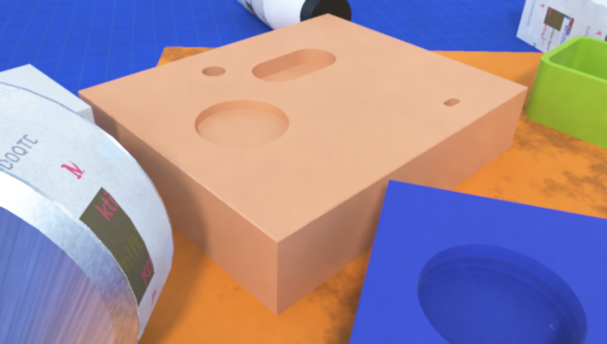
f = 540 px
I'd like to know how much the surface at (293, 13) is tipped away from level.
89 degrees

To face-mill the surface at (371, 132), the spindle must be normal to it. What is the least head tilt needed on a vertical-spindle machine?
0 degrees

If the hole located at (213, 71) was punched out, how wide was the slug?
1 cm

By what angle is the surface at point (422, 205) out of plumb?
90 degrees

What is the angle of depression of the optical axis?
35 degrees

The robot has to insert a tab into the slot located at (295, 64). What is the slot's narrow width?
2 cm

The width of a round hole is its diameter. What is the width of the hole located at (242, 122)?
4 cm

